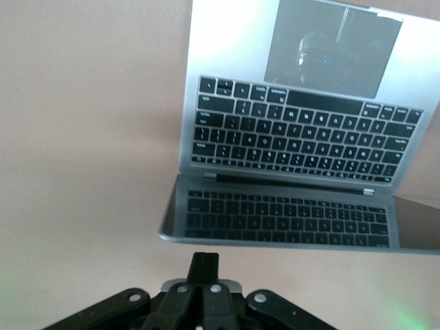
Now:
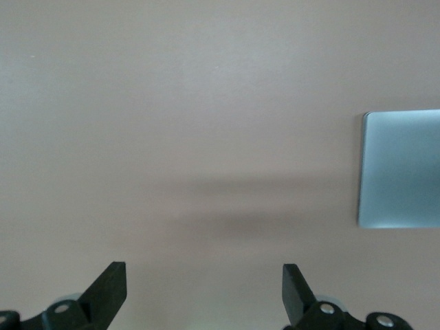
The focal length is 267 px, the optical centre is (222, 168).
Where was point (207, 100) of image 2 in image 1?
out of view
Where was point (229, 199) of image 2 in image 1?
out of view
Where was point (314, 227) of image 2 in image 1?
[113, 164]
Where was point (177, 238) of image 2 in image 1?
out of view
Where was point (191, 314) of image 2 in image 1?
out of view
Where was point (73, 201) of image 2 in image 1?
out of view
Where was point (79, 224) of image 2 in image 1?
out of view
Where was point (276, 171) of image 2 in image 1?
[42, 61]
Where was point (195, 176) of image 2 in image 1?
out of view
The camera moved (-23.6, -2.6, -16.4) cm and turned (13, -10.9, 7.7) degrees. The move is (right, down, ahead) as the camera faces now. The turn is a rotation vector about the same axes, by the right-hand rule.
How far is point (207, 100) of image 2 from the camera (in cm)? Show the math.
Same point in image 1: out of view, so can't triangulate
Depth by eye ≈ 46.5 cm
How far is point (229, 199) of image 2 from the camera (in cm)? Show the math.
Same point in image 1: out of view, so can't triangulate
Depth by eye ≈ 49.7 cm
